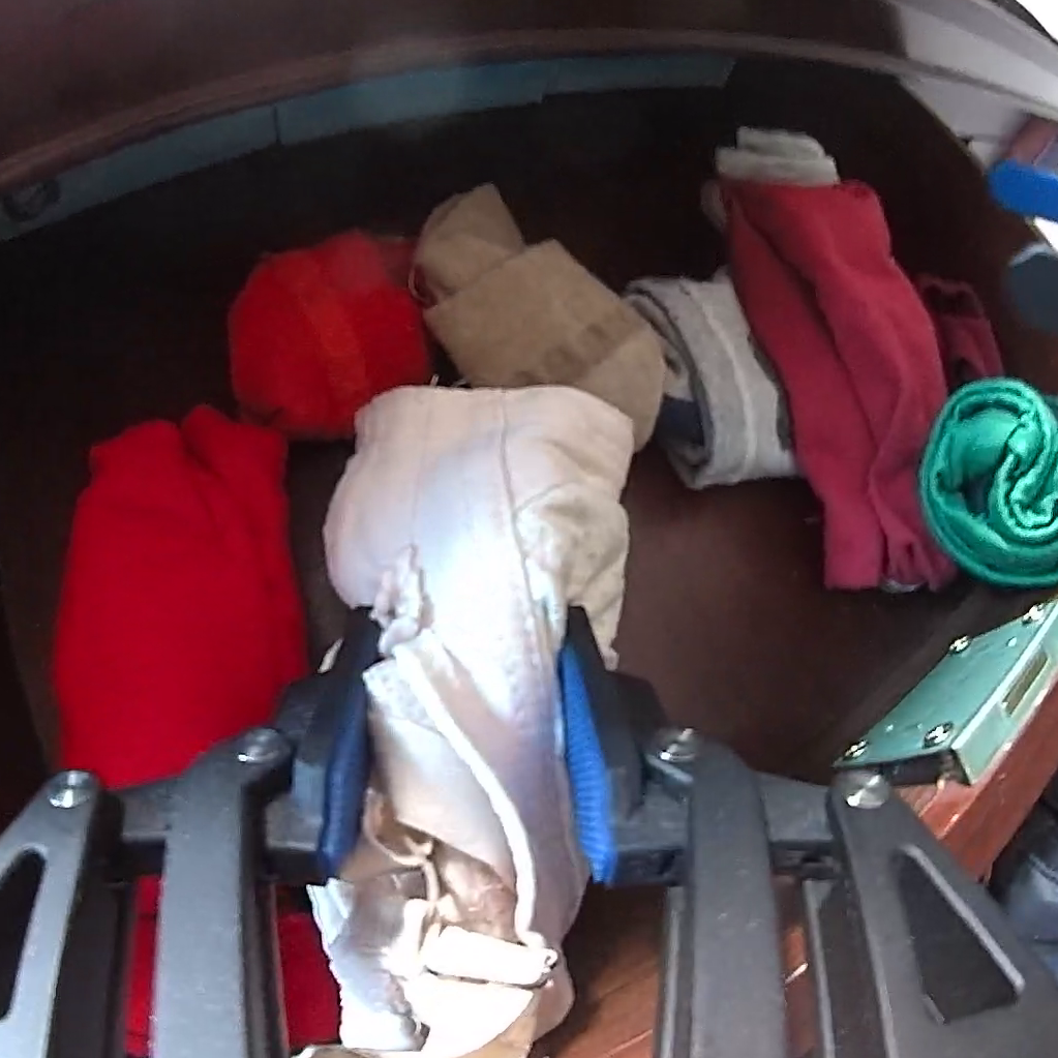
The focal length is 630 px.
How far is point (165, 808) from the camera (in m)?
0.066
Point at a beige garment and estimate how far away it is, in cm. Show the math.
Location: (518, 316)
Endpoints: (422, 232), (650, 434)
Size in the image = √((650 − 422)² + (434 − 232)²) = 305 px
Real size ≈ 8.2 cm
Depth = focal length × real size ÷ size in the image = 630 × 8.2 ÷ 305 = 16.9 cm
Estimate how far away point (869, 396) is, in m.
0.153
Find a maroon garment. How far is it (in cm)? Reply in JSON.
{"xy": [846, 335], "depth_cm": 15.3}
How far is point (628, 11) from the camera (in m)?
0.136
